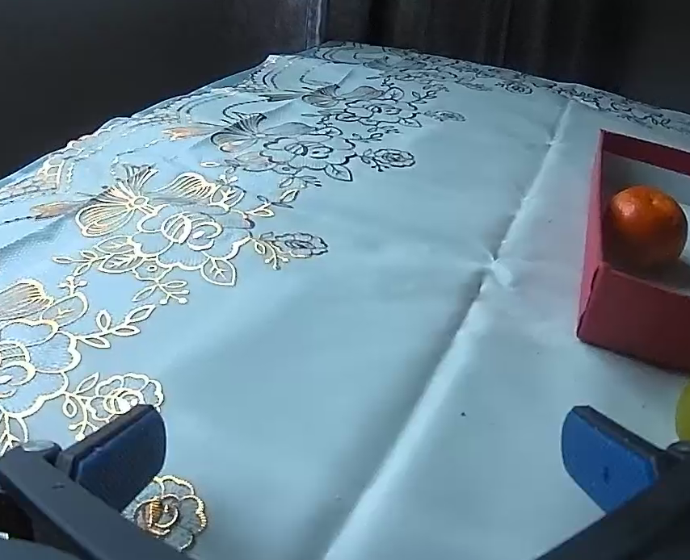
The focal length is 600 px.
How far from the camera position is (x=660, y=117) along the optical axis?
53.4cm

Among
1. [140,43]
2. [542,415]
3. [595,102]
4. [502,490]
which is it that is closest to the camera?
[502,490]

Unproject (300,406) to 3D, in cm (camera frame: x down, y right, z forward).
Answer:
(4.1, -1.5, 19.2)

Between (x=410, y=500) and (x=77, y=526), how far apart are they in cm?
10.9

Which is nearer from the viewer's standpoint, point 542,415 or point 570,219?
point 542,415

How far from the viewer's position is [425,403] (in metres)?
0.198

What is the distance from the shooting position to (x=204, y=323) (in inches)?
8.79

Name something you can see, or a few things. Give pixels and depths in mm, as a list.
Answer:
- orange mandarin [646, 227]: 257 mm

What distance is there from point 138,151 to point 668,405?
325 millimetres

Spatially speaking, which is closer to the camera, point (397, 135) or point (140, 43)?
point (397, 135)

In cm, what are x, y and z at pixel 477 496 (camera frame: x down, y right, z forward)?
(6.3, 3.8, 16.4)

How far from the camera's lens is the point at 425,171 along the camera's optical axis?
1.167 feet

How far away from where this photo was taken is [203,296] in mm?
238

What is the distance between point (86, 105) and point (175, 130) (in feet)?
1.380

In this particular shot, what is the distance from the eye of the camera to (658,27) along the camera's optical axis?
110.0 cm

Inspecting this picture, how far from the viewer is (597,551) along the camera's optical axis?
66 mm

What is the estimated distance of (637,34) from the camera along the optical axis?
45.07 inches

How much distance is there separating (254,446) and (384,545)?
50 mm
